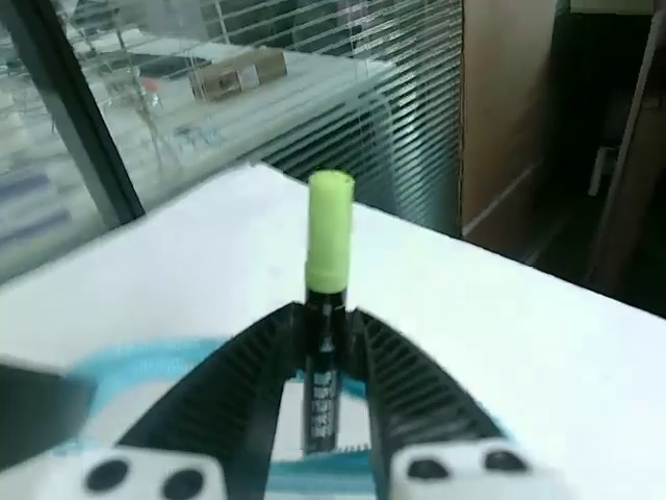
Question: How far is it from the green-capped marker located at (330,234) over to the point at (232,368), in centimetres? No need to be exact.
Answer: About 4 cm, straight-line.

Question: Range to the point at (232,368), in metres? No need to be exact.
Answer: That's 0.11 m.

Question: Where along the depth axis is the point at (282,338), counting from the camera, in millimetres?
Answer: Roughly 119 mm.

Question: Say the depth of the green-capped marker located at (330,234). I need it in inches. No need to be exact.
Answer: About 5 in from the camera.

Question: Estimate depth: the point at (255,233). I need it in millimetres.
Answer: Approximately 507 mm.

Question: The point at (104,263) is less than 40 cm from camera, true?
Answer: Nope.

